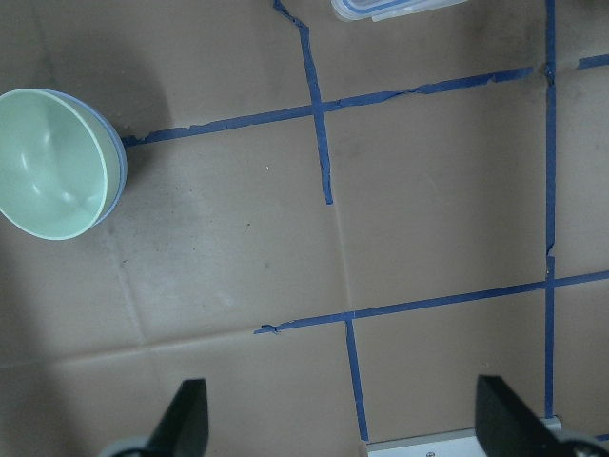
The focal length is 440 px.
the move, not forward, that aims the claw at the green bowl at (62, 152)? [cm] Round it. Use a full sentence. Before approaching the green bowl at (62, 152), the arm must first move 26 centimetres left and 11 centimetres up.
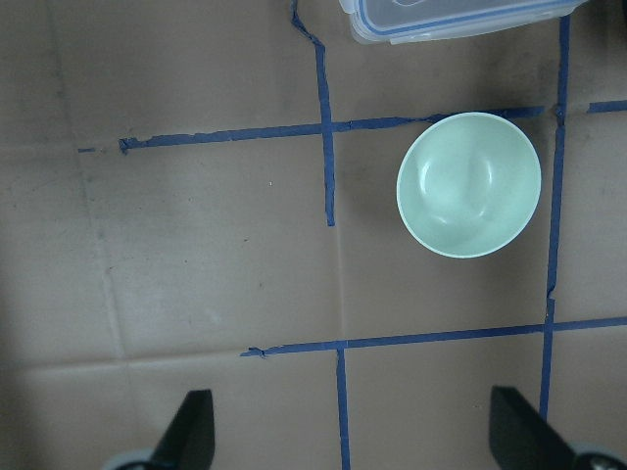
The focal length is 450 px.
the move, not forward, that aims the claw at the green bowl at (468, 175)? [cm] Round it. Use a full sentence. Before approaching the green bowl at (468, 175), the arm must first move 14 centimetres right and 9 centimetres up.
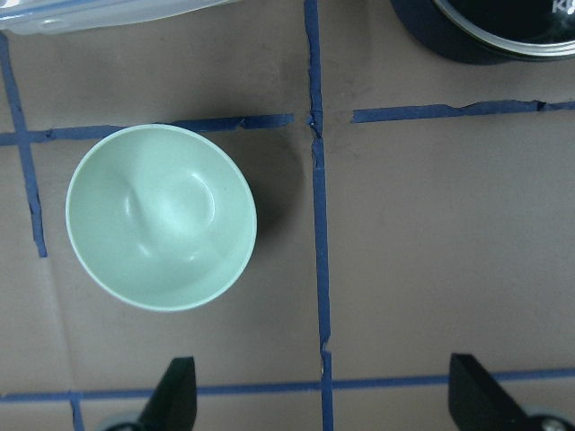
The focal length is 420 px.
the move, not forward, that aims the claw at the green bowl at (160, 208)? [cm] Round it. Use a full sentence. Before approaching the green bowl at (160, 208), the arm must first move 12 centimetres left and 5 centimetres up.
